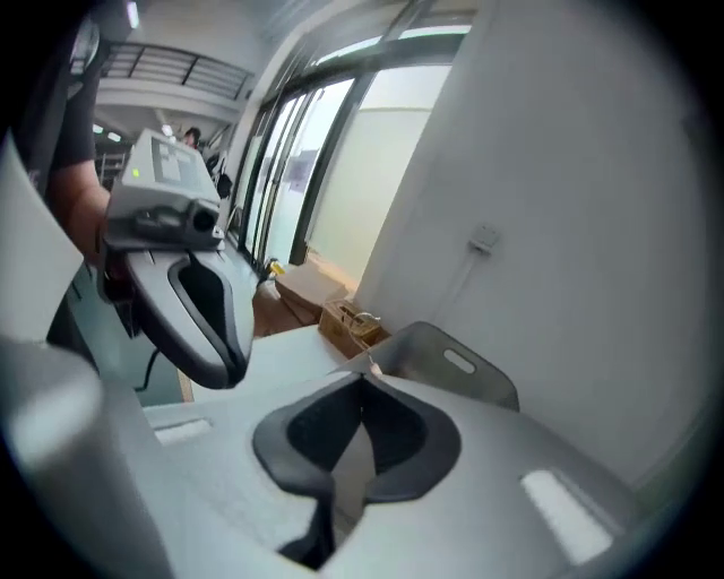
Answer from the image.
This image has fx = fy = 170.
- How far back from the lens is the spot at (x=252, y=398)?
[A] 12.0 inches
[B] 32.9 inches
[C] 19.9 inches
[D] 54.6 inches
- A
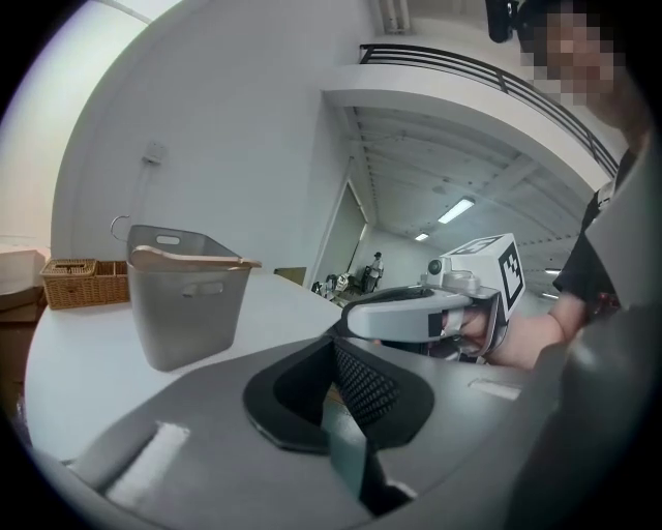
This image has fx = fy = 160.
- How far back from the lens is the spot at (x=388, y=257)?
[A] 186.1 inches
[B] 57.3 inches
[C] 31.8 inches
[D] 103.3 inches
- A
